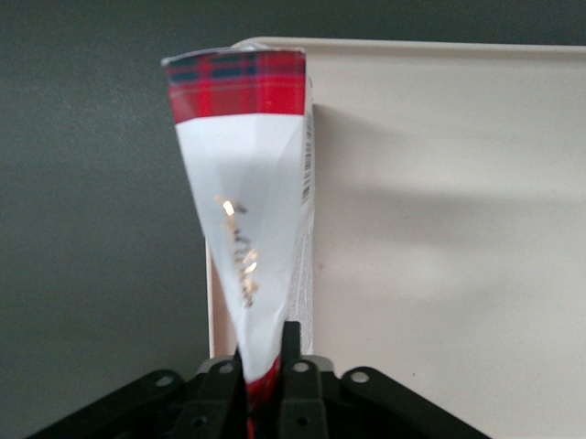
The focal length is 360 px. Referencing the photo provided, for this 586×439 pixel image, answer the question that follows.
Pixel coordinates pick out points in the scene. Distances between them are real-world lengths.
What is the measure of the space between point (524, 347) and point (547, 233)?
79 mm

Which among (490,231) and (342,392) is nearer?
(342,392)

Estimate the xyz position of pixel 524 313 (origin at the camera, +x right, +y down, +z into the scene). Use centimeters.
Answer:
(15.0, 5.8, 23.2)

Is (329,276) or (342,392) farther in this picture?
(329,276)

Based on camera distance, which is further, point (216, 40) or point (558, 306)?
point (558, 306)

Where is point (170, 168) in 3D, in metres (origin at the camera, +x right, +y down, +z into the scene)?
(-0.073, -0.033, 0.208)

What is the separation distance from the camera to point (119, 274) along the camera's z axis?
0.719 ft

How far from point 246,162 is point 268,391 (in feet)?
0.24

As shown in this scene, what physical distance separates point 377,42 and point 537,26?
0.09 meters

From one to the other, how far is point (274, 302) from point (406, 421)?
0.160ft

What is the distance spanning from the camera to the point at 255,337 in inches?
4.33

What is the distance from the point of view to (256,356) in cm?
11.0

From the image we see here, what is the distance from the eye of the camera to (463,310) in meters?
0.23

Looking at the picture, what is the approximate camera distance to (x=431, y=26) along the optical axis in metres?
0.20

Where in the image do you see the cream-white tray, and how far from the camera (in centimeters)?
(440, 229), 21.9 centimeters

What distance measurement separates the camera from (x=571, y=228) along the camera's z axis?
0.727ft

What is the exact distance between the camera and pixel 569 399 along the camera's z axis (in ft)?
0.80

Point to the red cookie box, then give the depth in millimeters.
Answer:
(246,182), 106 millimeters

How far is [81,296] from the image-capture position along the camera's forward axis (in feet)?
0.73
